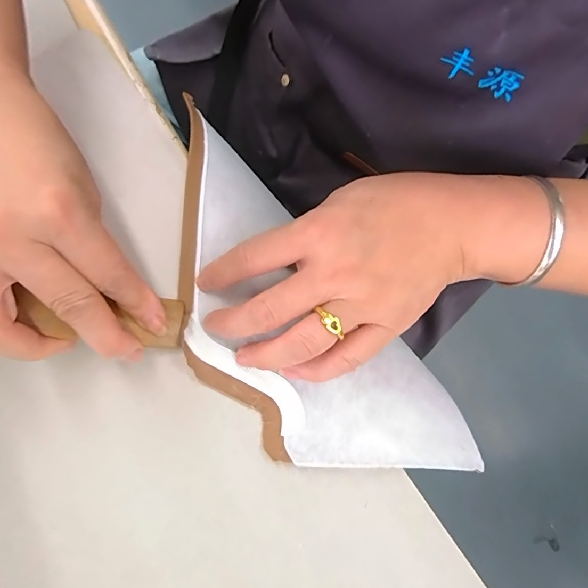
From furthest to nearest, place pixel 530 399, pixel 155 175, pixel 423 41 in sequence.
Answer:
pixel 530 399, pixel 155 175, pixel 423 41

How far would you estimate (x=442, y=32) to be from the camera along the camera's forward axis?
18.7cm

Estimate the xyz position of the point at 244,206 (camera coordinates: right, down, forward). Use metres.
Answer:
(-0.032, -0.057, 0.264)

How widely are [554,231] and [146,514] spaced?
24.5cm

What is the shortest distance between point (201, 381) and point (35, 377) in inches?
3.70

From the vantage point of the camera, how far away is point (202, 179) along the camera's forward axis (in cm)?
25.8

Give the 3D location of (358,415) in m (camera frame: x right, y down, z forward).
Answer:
(0.034, 0.064, 0.213)

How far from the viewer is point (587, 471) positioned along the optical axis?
0.969m

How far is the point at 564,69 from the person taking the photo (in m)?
0.171

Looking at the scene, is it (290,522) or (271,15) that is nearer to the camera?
(290,522)

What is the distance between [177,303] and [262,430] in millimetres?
87

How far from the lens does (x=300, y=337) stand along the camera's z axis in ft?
0.617

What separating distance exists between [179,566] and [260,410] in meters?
0.084

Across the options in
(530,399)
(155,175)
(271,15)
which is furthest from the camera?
(530,399)

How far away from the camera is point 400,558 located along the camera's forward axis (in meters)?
0.205

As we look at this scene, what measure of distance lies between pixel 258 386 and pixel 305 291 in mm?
64

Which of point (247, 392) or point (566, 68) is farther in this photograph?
point (247, 392)

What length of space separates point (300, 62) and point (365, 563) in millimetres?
341

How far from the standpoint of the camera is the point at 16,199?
157 mm

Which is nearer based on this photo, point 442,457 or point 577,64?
point 577,64

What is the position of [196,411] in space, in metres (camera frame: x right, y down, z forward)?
(-0.053, 0.064, 0.221)

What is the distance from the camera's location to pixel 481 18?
17.4 cm

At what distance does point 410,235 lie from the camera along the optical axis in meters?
0.196
